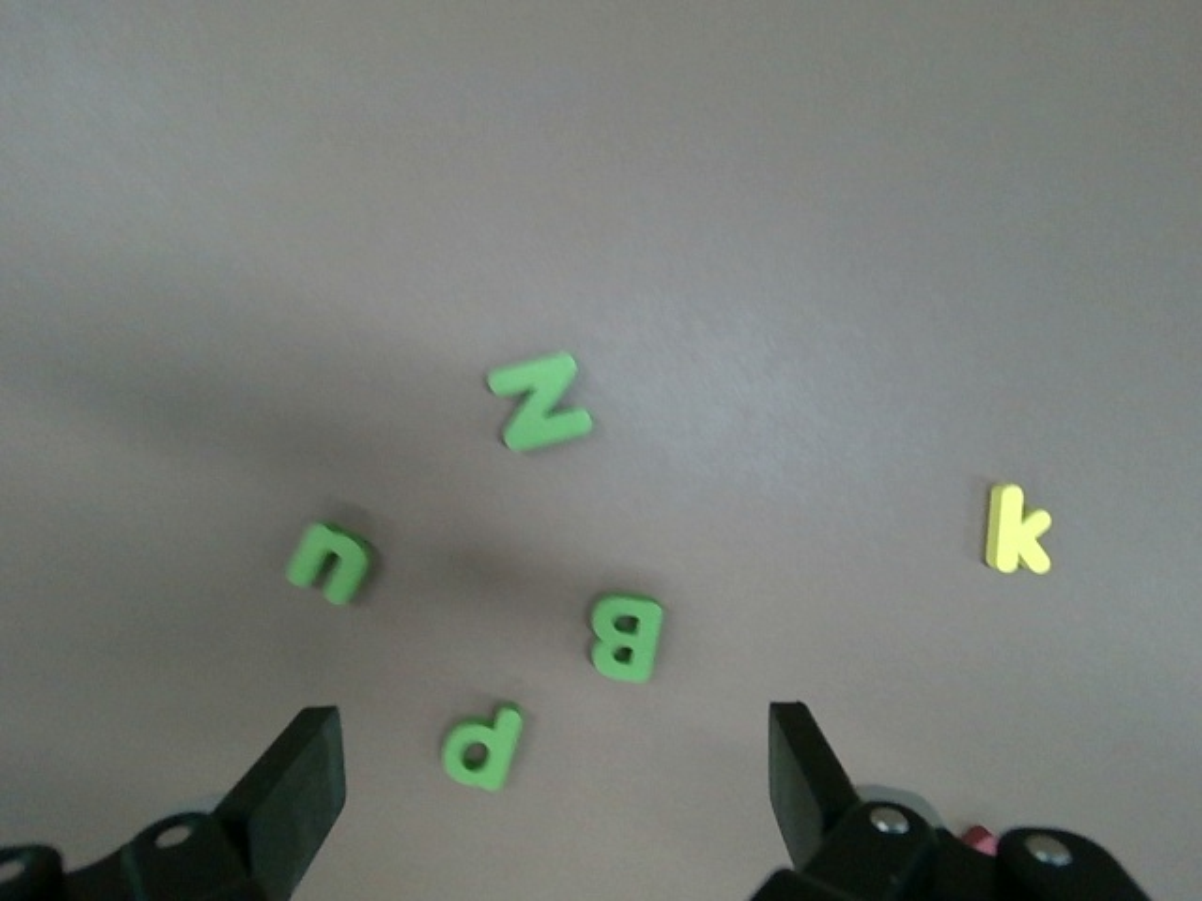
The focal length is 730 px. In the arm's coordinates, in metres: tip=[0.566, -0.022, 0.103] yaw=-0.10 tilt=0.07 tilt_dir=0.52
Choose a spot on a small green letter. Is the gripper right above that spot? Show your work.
Small green letter: pixel (628, 620)
Going straight down, the gripper lands at: (556, 593)
Gap right in the picture ≈ 0.026 m
Gap up in the picture ≈ -0.010 m
Picture right, in the arm's axes = (cos(yaw), sin(yaw)) = (cos(-0.10), sin(-0.10)) = (0.995, -0.100)
Picture up, in the arm's axes = (-sin(yaw), cos(yaw)) = (0.100, 0.995)
Move = gap right × picture right + gap up × picture up = 0.026 × (0.995, -0.100) + (-0.010) × (0.100, 0.995) = (0.025, -0.013) m
Goal = tip + move = (0.566, -0.022) + (0.025, -0.013) = (0.591, -0.035) m
Distance to move = √(0.025² + (-0.013)²) = 0.028 m
Lined up (within 0.02 m)? 0.028 ≥ 0.02, so no
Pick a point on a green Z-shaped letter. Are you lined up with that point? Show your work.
Green Z-shaped letter: pixel (536, 427)
Going straight down, the gripper lands at: (556, 593)
Gap right in the picture ≈ -0.006 m
Gap up in the picture ≈ 0.063 m
Picture right, in the arm's axes = (cos(yaw), sin(yaw)) = (cos(-0.10), sin(-0.10)) = (0.995, -0.100)
Picture up, in the arm's axes = (-sin(yaw), cos(yaw)) = (0.100, 0.995)
Move = gap right × picture right + gap up × picture up = -0.006 × (0.995, -0.100) + 0.063 × (0.100, 0.995) = (0.000, 0.063) m
Goal = tip + move = (0.566, -0.022) + (0.000, 0.063) = (0.566, 0.041) m
Distance to move = √(0.000² + 0.063²) = 0.063 m
Lined up (within 0.02 m)? 0.063 ≥ 0.02, so no
